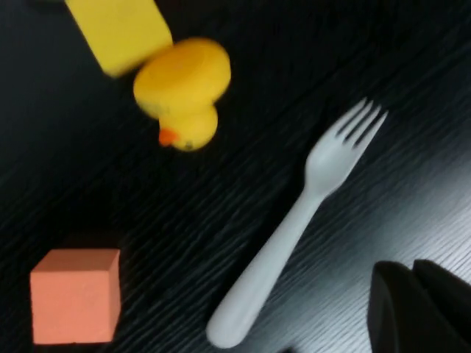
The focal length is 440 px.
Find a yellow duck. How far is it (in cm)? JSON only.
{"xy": [179, 84], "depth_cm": 20.4}
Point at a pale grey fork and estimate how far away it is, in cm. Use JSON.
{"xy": [334, 156], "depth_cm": 25.3}
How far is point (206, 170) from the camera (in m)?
0.250
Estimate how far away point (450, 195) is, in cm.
26.7
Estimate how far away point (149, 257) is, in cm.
25.2
